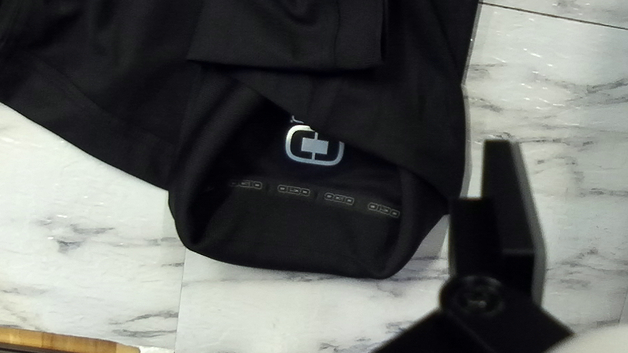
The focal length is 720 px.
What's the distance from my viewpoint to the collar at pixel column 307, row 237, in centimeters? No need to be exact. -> 48 cm
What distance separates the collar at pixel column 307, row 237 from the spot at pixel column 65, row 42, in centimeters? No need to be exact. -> 19 cm
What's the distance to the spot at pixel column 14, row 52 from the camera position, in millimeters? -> 470 mm
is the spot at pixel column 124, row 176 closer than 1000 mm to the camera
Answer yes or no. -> Yes
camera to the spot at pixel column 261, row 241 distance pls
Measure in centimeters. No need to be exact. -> 48 cm
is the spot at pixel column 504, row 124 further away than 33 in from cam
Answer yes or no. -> No
